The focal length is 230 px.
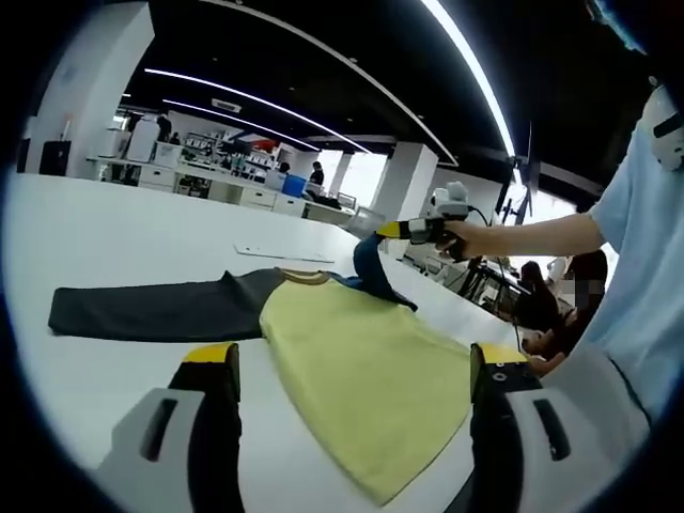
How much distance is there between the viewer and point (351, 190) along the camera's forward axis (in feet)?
18.884

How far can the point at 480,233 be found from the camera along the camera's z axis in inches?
14.55

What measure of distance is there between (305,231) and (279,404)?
2.659ft

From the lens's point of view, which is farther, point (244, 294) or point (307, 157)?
point (307, 157)

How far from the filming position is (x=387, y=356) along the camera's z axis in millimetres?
300

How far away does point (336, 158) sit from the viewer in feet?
18.454

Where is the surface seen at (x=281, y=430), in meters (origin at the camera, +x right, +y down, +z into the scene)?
(-0.061, 0.155, 0.140)

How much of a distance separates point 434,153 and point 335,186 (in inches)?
104.06

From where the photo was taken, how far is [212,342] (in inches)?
8.09

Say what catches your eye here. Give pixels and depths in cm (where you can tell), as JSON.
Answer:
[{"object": "collar", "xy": [305, 278], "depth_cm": 45.7}, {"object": "white table", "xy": [96, 235]}, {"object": "strip", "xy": [283, 254], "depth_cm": 56.8}]

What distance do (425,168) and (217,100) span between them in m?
5.568

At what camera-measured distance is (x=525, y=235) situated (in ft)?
1.075

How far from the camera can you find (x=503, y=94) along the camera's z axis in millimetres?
1748

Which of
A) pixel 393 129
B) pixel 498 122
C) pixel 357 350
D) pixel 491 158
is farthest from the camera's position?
pixel 393 129

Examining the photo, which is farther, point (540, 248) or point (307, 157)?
point (307, 157)

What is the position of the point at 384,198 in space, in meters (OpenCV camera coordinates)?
(0.666, -1.104, 4.681)

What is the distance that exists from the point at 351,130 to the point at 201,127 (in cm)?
459.2

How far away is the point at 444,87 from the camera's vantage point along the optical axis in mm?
2245
